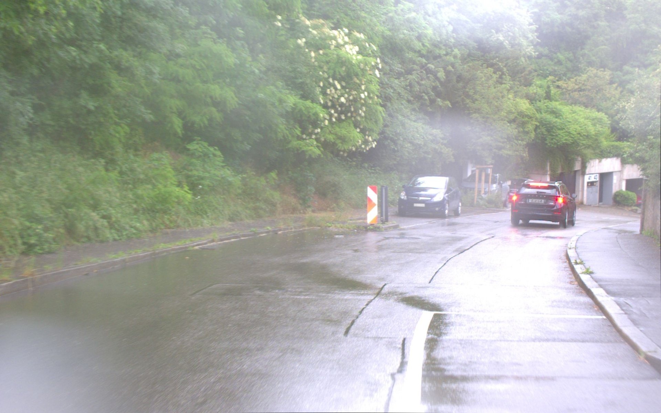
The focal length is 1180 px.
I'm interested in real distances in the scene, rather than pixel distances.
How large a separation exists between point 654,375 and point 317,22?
1109 inches

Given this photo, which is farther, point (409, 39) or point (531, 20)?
point (531, 20)

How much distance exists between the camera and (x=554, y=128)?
70.0 meters

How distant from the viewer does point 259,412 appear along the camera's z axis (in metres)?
7.73

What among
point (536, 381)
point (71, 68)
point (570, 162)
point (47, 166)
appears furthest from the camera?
point (570, 162)

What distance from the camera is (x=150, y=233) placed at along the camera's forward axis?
2292 cm

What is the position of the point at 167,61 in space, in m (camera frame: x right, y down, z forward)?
(-3.77, -3.28, 27.58)

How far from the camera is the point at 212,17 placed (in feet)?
104

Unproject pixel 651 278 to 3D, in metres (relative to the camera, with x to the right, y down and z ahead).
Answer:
(4.38, 1.02, 15.98)

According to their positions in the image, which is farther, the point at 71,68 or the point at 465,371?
the point at 71,68

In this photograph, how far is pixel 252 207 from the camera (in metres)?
30.4

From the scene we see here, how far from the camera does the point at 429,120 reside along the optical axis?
5032cm

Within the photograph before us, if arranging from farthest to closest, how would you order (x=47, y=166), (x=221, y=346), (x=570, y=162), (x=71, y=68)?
(x=570, y=162)
(x=71, y=68)
(x=47, y=166)
(x=221, y=346)

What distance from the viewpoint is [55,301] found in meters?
18.8

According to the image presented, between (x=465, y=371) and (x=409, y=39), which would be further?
(x=409, y=39)

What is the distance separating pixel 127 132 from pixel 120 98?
1270 millimetres

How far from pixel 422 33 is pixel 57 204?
2824 centimetres

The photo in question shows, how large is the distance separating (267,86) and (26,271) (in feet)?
55.7

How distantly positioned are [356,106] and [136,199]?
13.6 meters

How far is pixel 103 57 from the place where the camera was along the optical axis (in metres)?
23.5

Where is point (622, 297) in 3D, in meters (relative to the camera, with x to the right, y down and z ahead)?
(3.46, 1.11, 13.88)

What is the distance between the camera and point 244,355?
10.2 metres

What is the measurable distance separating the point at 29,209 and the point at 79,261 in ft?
4.50
